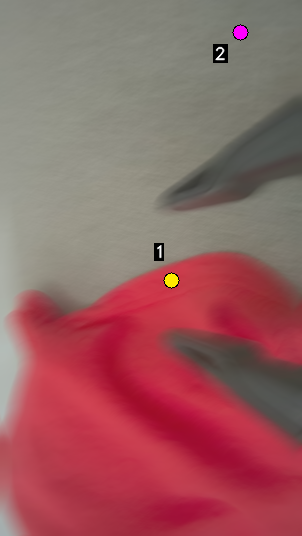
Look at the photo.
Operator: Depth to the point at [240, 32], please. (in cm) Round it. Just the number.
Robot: 10
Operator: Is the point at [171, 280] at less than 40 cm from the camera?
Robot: yep
